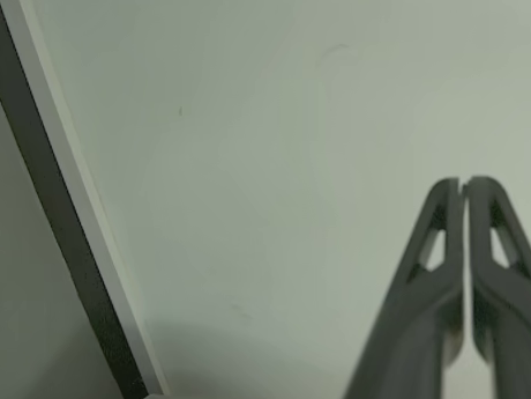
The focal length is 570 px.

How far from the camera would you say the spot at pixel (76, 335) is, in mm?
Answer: Approx. 874 millimetres
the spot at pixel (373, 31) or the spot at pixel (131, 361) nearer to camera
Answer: The spot at pixel (373, 31)
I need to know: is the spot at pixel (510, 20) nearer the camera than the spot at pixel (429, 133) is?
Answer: Yes
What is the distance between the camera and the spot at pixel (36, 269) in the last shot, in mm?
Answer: Approx. 799 millimetres
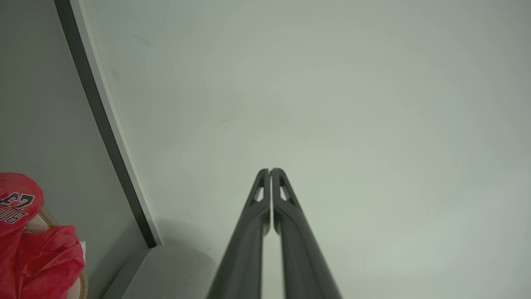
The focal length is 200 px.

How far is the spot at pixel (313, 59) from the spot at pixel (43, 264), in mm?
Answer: Approx. 672 millimetres
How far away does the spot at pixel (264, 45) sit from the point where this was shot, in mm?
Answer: Approx. 485 millimetres
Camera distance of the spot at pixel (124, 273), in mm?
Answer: Approx. 617 millimetres
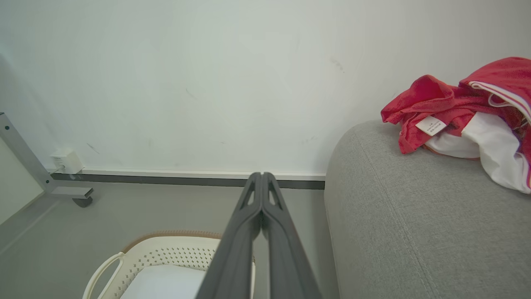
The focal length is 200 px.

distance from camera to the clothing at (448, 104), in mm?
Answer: Approx. 269 millimetres
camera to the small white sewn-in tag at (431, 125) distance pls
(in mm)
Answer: Approx. 288 millimetres
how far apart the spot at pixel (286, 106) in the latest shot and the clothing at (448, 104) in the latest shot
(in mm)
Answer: Approx. 393 millimetres
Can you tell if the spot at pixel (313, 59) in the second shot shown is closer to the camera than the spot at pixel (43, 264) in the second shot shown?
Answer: No
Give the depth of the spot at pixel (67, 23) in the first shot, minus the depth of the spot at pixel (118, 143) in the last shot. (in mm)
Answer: -104 millimetres
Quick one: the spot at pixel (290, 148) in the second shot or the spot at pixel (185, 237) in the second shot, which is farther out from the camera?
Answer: The spot at pixel (185, 237) in the second shot
